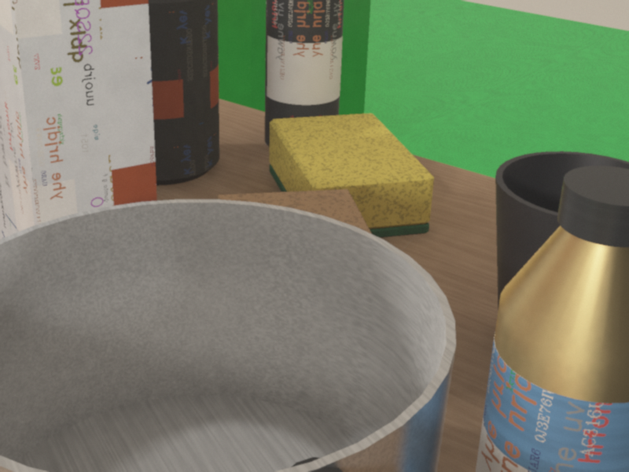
Operator: How far does the spot at pixel (x=162, y=133) lie from the point of view of this shot? (Unit: cm)
Robot: About 60.1 cm
Operator: Can you tell how far the sponge at (x=354, y=167) is from the camera? (Unit: cm)
Robot: About 56.3 cm
Operator: If you stretched a string from the spot at pixel (x=227, y=320) straight to the sponge at (x=354, y=167), how long would it be? (Unit: cm)
Robot: About 19.2 cm
